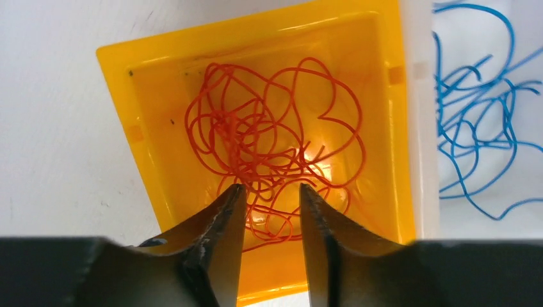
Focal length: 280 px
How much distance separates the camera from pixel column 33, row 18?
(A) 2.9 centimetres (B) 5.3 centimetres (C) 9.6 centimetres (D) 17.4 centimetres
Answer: (D)
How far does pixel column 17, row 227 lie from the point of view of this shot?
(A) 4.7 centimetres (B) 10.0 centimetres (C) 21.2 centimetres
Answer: (C)
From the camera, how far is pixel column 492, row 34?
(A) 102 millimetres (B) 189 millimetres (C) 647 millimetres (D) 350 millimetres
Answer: (B)
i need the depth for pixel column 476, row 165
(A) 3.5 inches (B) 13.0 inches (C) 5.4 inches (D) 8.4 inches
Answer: (D)
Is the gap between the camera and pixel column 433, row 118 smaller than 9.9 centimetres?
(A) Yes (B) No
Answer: (B)
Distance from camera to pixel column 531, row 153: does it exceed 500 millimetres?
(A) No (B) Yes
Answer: (A)
